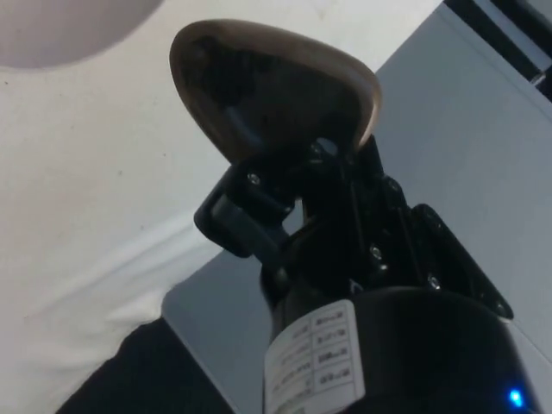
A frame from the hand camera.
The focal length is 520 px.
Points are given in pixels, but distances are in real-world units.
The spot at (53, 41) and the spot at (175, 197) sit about 0.37 metres from each other.
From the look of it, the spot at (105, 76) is 0.37 metres from the camera.
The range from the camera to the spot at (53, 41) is 0.26 metres.
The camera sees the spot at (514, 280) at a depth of 1.31 metres.
